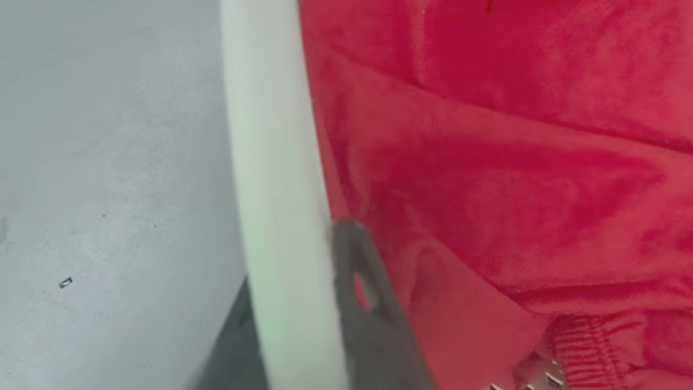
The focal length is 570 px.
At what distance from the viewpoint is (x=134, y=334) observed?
0.414m

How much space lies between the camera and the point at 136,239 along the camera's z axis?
0.428 m

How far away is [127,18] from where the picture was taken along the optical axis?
16.56 inches

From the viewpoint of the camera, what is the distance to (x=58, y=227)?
42.5 centimetres

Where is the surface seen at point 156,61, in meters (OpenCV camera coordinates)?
(-0.143, -0.101, 0.428)

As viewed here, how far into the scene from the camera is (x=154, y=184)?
431mm

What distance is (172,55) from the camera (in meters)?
0.429

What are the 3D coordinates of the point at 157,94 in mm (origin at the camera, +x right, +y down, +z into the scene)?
(-143, -76, 430)

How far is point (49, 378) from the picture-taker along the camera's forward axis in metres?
0.402

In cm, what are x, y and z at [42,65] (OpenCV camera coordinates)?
(-22.4, -9.5, 41.6)

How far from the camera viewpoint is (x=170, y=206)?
43.0cm

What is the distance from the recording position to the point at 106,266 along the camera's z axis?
42.4 centimetres
